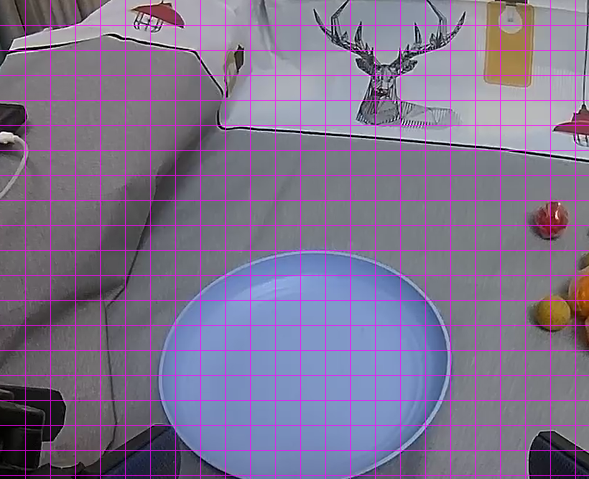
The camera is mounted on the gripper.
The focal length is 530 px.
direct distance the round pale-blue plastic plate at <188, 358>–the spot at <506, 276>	262 mm
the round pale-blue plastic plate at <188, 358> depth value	382 mm
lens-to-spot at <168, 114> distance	509 mm
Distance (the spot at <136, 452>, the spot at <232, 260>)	365 mm
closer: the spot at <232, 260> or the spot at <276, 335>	the spot at <276, 335>
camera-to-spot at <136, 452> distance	113 mm
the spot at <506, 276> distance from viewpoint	419 mm
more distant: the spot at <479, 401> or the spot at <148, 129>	the spot at <148, 129>
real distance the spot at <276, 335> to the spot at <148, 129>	230 mm
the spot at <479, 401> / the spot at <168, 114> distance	381 mm
